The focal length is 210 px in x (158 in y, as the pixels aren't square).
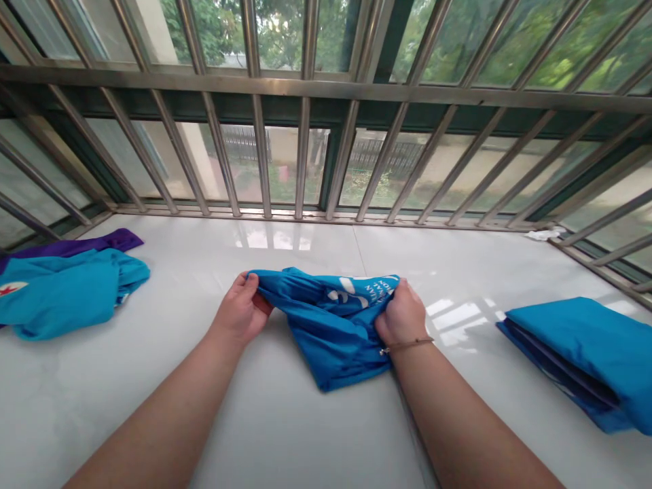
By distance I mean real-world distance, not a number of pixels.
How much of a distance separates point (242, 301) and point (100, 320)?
10.99 inches

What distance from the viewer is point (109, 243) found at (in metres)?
0.47

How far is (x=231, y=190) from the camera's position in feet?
1.88

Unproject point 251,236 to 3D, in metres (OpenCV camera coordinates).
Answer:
(-0.283, -0.041, 0.764)

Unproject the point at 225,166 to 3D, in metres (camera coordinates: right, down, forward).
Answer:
(-0.267, -0.274, 0.522)

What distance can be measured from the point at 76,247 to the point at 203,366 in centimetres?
49.1

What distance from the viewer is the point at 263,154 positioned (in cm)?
48.4

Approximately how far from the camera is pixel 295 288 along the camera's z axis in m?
0.36

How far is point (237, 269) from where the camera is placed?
1.905 ft

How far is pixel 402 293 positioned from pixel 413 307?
0.102 ft

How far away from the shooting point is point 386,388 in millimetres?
353

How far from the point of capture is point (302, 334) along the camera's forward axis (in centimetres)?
35.6

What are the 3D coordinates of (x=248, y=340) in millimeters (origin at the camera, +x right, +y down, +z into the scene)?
(-122, 198, 325)

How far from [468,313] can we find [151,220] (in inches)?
56.04

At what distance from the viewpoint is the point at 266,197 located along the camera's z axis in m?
0.60

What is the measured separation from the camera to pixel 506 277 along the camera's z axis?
876 millimetres
